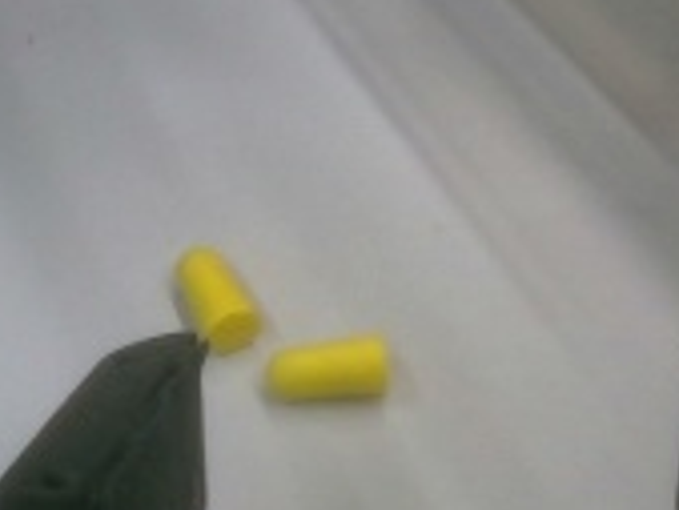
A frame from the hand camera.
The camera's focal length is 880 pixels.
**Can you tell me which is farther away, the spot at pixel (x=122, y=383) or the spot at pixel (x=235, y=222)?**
spot at pixel (x=235, y=222)

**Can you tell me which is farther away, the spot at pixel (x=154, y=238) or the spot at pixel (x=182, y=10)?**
spot at pixel (x=182, y=10)

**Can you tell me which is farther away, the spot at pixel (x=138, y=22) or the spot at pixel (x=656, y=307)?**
spot at pixel (x=138, y=22)

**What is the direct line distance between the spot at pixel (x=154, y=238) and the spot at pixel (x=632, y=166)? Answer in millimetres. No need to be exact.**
123

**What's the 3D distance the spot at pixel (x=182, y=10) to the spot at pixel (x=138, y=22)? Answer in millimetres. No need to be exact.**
13

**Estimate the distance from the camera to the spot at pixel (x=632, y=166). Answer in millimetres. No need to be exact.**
229

